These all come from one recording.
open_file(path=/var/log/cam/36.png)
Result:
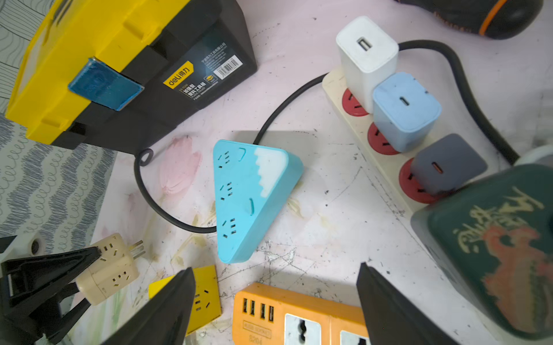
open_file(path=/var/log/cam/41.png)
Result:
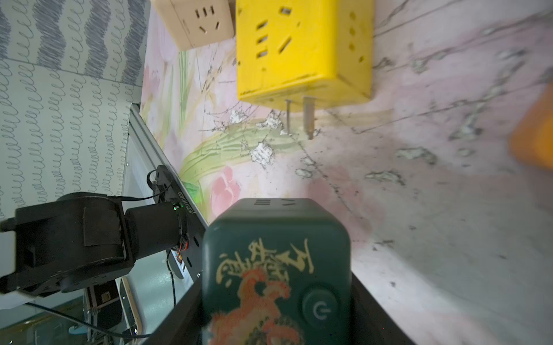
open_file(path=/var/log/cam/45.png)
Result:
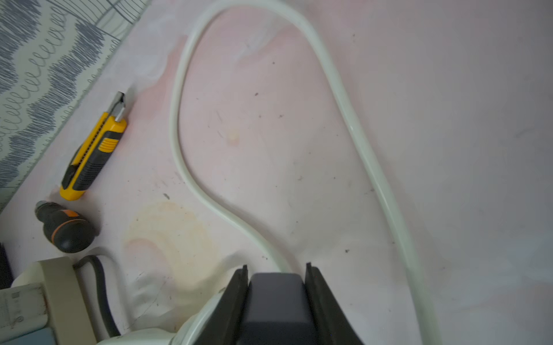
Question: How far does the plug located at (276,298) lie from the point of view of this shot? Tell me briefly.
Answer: Somewhere near 79 mm.

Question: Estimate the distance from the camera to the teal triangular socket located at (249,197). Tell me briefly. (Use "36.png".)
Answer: Close to 214 mm.

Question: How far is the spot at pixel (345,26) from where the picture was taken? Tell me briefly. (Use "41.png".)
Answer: Roughly 83 mm from the viewpoint.

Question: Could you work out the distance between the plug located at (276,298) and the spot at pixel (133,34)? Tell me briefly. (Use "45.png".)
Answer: Looks like 295 mm.

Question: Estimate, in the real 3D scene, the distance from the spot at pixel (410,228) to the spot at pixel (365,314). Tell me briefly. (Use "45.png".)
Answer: Approximately 52 mm.

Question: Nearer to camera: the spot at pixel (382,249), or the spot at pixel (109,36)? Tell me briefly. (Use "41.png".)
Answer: Going with the spot at pixel (382,249).

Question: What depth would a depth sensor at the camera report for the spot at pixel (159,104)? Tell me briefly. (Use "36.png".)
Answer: The depth is 315 mm.

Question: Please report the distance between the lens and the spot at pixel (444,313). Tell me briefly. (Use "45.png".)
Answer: About 95 mm from the camera.

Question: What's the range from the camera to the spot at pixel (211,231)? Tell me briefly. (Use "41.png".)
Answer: The camera is 68 mm from the spot at pixel (211,231).

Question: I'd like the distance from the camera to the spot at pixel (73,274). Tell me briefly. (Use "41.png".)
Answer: About 182 mm.

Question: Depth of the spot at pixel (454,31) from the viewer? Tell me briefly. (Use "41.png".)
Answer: Estimated at 94 mm.

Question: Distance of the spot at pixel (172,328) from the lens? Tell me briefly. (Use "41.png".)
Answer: It's roughly 60 mm from the lens.

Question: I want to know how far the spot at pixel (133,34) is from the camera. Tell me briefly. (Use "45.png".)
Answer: Depth: 225 mm.

